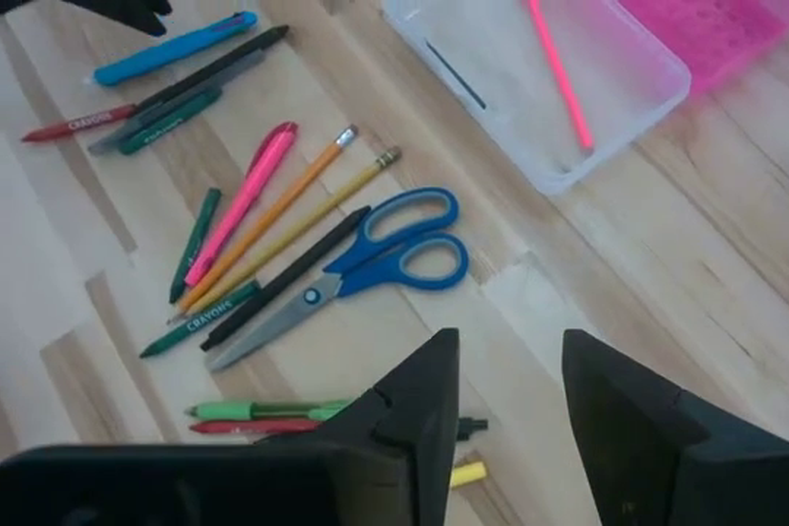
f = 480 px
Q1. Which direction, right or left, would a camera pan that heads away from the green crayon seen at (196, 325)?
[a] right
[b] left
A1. [a]

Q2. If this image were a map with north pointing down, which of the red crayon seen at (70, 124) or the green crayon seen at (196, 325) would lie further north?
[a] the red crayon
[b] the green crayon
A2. [b]

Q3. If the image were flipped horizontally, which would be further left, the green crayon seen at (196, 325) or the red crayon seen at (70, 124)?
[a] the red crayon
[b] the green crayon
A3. [b]

